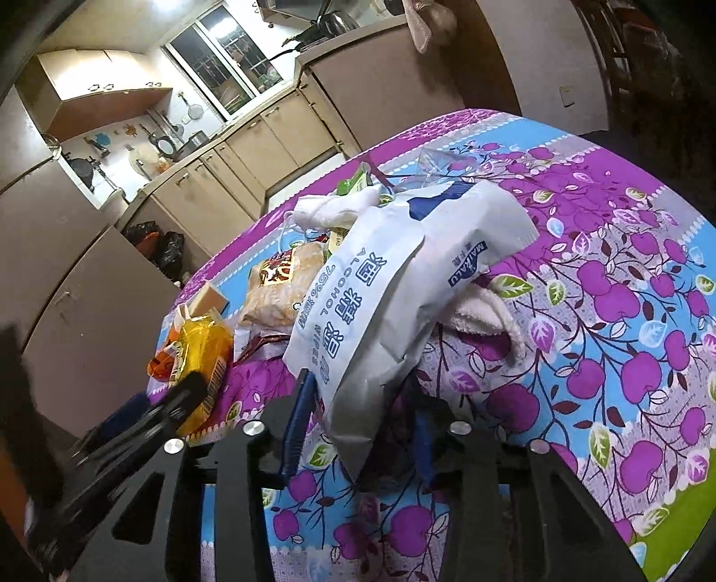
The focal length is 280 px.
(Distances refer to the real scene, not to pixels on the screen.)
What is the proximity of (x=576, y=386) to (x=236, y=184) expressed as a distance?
2216mm

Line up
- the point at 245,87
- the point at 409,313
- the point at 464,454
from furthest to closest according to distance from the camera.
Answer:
1. the point at 245,87
2. the point at 409,313
3. the point at 464,454

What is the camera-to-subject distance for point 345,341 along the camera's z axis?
0.095 metres

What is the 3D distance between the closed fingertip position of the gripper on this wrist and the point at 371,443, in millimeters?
33

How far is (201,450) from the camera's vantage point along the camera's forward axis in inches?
2.69

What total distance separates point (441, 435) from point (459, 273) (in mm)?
53

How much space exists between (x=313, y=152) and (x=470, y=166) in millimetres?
2526

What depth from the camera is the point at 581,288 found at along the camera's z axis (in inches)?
4.14

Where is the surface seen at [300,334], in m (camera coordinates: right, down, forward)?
(-0.025, 0.012, 0.116)

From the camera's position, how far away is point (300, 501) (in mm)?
115

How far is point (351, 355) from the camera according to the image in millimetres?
93

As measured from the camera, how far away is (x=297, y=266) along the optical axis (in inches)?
6.53

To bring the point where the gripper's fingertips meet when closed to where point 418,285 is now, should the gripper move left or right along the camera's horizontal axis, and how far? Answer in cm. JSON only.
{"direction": "right", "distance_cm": 1.9}

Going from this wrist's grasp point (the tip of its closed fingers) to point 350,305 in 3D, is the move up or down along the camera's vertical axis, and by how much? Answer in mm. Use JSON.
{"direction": "up", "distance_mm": 36}

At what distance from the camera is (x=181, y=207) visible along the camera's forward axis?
105.3cm

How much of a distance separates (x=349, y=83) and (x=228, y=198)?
116.7 centimetres

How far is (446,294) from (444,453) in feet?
0.169

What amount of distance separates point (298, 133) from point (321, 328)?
2.631 m

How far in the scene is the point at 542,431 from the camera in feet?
0.274

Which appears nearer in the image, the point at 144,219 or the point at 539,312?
the point at 539,312

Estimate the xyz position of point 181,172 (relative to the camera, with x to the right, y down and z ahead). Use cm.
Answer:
(-95.5, -71.7, 113.3)

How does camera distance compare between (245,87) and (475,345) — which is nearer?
(475,345)

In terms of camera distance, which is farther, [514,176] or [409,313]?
[514,176]

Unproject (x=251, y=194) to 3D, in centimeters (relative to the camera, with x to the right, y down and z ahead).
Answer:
(-88.9, -92.0, 205.6)

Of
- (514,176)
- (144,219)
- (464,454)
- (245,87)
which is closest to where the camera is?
(464,454)

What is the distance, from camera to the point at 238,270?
31.0cm

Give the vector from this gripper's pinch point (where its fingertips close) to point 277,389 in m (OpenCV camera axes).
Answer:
(-0.053, 0.017, 0.036)
